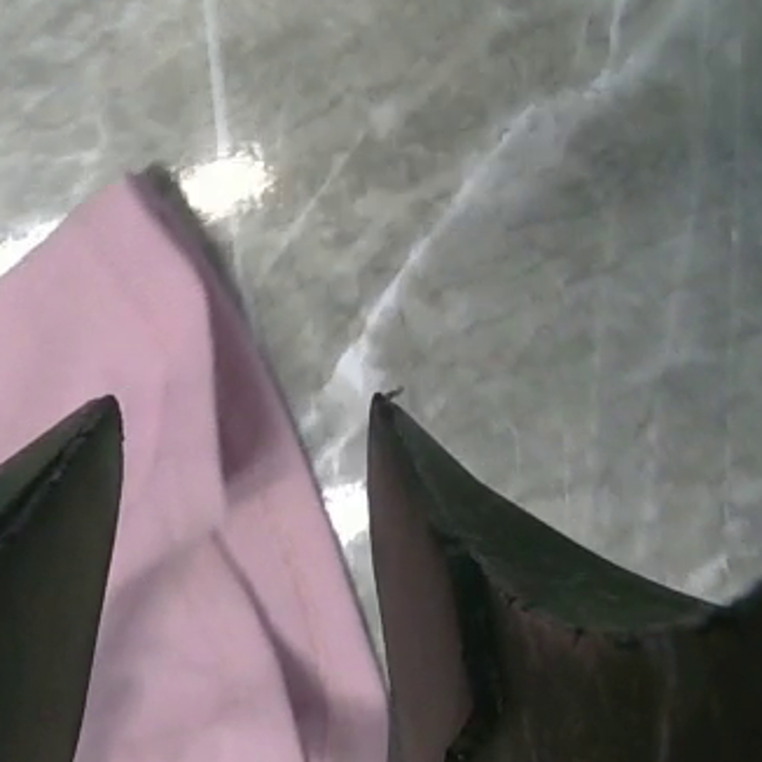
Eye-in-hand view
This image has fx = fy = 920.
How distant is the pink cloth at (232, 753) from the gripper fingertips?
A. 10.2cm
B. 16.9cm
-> B
